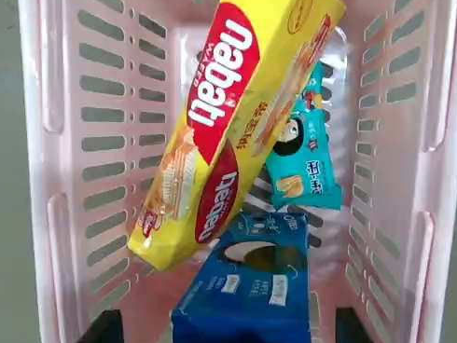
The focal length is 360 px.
**Question:** With image rows numbered from the top starting at zero, is the row number of the blue pack located at column 242, row 329 smaller than that of the long yellow-orange pack located at column 276, row 15?
**Answer:** no

**Question:** With a dark bar growing down from the image's top, would the teal packet located at column 299, row 159 stay uncovered longer than the long yellow-orange pack located at column 276, row 15?
**Answer:** yes

